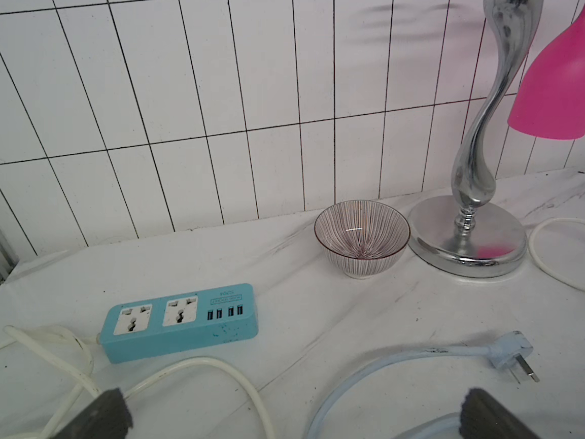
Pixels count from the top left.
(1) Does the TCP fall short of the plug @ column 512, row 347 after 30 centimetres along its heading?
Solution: No.
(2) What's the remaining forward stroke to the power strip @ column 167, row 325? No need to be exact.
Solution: Approximately 19 centimetres.
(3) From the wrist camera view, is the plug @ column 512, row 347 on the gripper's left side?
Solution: No.
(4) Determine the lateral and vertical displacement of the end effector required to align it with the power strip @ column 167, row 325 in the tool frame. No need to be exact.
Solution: Left: 12 centimetres, down: 16 centimetres.
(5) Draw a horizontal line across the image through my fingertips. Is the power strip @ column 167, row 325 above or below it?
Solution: Above.
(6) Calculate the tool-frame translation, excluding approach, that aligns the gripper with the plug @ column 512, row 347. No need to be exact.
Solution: Right: 21 centimetres, down: 16 centimetres.
